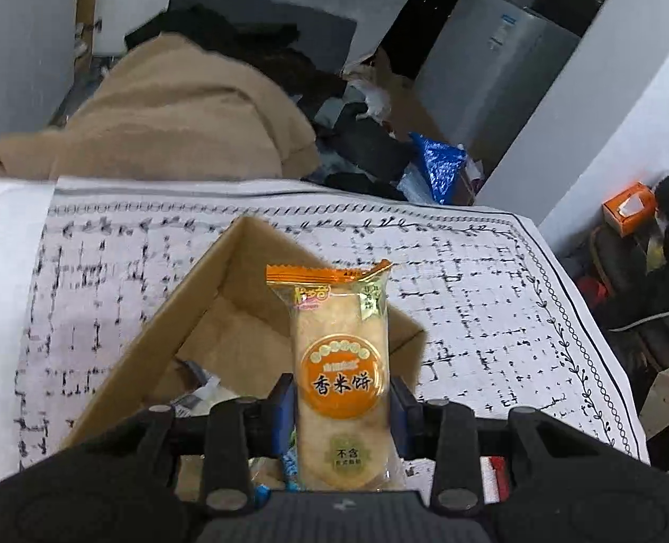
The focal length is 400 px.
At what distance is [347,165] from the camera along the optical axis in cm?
131.4

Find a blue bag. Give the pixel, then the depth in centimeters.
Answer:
[435, 165], 112.4 centimeters

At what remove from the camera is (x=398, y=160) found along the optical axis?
127.8 centimetres

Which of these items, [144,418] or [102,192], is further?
[102,192]

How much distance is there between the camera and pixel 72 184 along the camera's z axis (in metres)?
0.35

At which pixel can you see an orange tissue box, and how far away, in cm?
(629,208), 79.4 cm

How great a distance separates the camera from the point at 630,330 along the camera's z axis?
0.69 metres

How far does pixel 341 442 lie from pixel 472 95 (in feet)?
4.48

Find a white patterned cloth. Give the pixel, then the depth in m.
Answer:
(480, 297), 0.444 m

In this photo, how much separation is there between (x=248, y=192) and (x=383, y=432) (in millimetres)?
359

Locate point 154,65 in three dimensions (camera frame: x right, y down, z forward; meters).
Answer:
(-0.377, -0.435, 0.683)

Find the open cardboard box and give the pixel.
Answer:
[179, 329]

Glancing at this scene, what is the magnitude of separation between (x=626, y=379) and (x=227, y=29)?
155.9 centimetres

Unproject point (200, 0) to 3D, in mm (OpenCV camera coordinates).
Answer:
(-552, -1116, 1264)

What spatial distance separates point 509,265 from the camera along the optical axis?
1.608 ft

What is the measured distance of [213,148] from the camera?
528 millimetres

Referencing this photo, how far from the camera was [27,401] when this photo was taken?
21.6cm

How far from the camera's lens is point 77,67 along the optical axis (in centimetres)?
114.1

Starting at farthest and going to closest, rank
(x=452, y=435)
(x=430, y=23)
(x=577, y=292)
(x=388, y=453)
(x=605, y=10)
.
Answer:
(x=430, y=23) > (x=605, y=10) > (x=577, y=292) > (x=388, y=453) > (x=452, y=435)

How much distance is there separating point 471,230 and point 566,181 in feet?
1.60

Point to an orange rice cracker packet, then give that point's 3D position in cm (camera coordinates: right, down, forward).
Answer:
[340, 377], at (0.2, 3.5, 12.9)

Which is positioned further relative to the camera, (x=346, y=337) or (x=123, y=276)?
(x=123, y=276)

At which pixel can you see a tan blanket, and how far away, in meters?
(179,112), 0.551 meters
